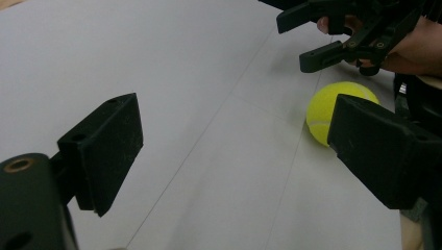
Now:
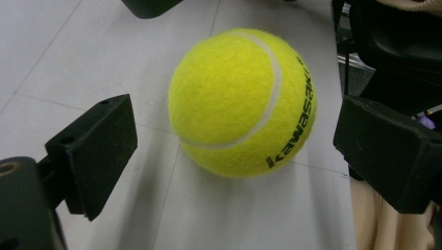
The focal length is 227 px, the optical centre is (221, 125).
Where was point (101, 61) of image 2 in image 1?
[264, 88]
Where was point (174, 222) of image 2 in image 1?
[300, 165]
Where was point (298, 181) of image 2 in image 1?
hidden
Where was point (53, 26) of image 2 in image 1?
[242, 68]
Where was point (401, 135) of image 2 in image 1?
on the gripper
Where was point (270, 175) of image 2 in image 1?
hidden
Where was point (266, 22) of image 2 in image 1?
hidden
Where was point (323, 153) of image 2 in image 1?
hidden
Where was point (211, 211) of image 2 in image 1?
[317, 167]
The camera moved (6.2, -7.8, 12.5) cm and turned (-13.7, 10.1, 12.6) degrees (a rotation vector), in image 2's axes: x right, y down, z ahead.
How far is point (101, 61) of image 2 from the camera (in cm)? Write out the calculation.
Same point in image 1: (264, 88)
Lens distortion: small
Without the rotation = (264, 88) rotated by (13.7, -10.1, -12.6) degrees = (209, 25)
Parallax in x = 209 - 101 = 108 px
Pixels from centre = 209 - 221 = -12 px
Depth = (focal length * move right - pixels from centre * move ahead) / parallax = (227 * 6.2 - (-12) * 12.5) / 108 = (1407.4 - (-150)) / 108 = 1557.4 / 108 = 14.4 cm
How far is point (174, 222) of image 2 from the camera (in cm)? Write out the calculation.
Same point in image 1: (300, 165)
Lens distortion: small
Without the rotation = (300, 165) rotated by (13.7, -10.1, -12.6) degrees = (258, 97)
Parallax in y = 97 - 222 = -125 px
Pixels from centre = 97 - 125 = -28 px
Depth = (focal length * move down - pixels from centre * move ahead) / parallax = (227 * (-7.8) - (-28) * 12.5) / (-125) = (-1770.6 - (-350)) / (-125) = -1420.6 / (-125) = 11.4 cm
